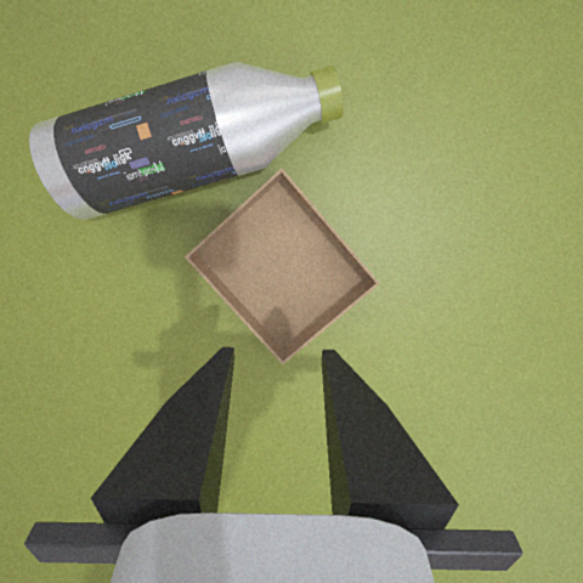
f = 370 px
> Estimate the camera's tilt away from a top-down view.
9°
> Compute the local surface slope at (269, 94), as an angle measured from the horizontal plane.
27°
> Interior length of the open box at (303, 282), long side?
9.7 cm
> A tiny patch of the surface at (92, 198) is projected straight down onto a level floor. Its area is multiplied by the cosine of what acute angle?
52°
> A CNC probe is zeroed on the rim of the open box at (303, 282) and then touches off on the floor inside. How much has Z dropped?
2.7 cm
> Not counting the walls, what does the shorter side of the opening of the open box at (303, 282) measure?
8.4 cm
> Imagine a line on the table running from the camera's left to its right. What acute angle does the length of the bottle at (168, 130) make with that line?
15°
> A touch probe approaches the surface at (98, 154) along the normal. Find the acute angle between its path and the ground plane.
81°
